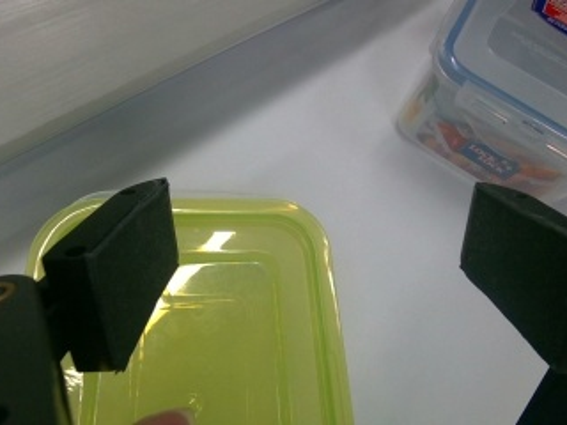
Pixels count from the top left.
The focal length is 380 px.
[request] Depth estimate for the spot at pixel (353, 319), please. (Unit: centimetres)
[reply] 19.8 cm.
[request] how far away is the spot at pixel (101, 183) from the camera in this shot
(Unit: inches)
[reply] 7.9 in.
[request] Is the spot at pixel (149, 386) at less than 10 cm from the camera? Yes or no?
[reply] No.
